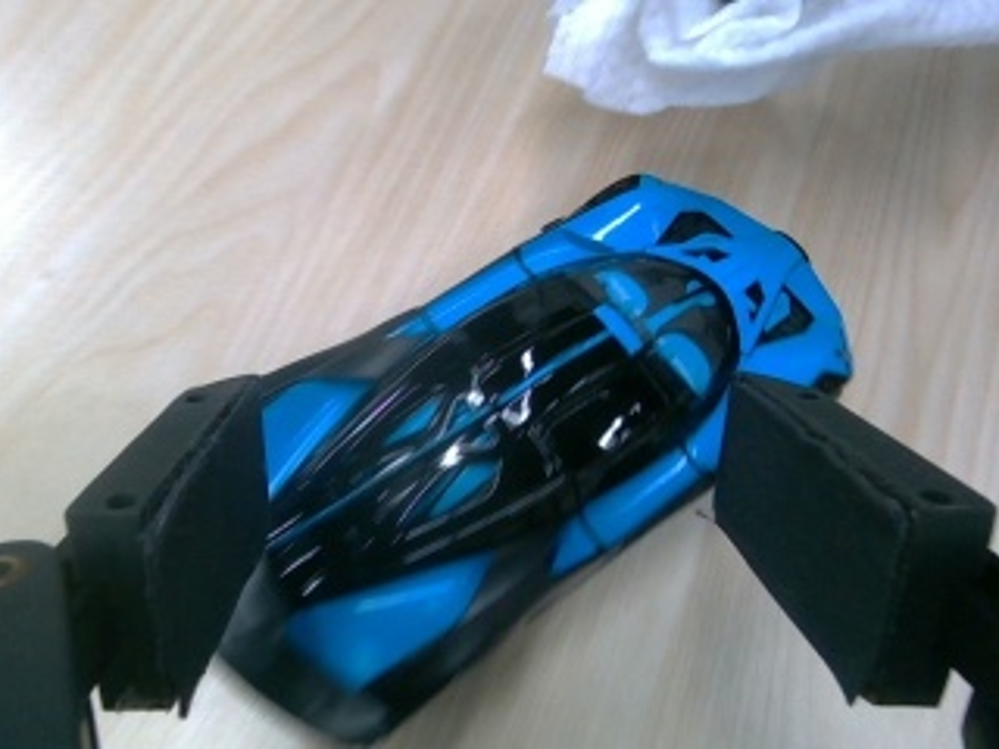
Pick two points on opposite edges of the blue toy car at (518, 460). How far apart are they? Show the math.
Real size ~ 5.9 cm
Opposite edges: (407, 315), (591, 556)
Size in the image = sqrt((591 - 407)**2 + (556 - 315)**2) = 303 px
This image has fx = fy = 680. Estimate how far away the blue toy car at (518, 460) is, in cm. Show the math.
Depth = focal length * real size / size in the image = 680 * 5.9 / 303 = 13.2 cm
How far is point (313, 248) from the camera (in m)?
0.180
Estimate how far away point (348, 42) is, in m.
0.215
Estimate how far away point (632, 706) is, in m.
0.132
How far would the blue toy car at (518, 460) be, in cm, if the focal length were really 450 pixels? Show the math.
Depth = focal length * real size / size in the image = 450 * 5.9 / 303 = 8.8 cm
